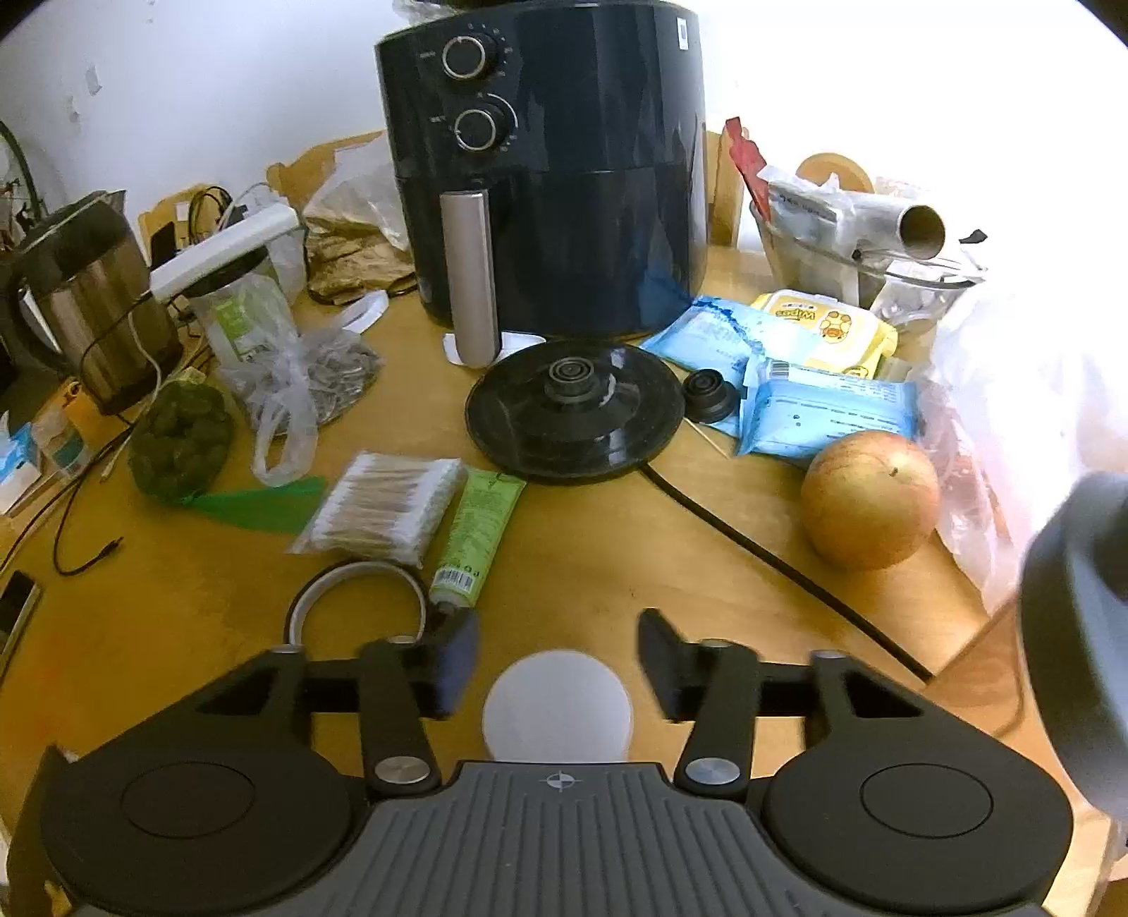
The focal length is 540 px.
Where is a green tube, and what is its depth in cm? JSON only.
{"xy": [491, 494], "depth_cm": 30.0}
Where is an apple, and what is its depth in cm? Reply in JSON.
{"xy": [871, 488], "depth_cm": 22.1}
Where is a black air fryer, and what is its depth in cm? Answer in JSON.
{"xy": [546, 128], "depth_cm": 28.2}
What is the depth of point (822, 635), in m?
0.234
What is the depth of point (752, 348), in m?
0.345
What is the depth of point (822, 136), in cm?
44.9
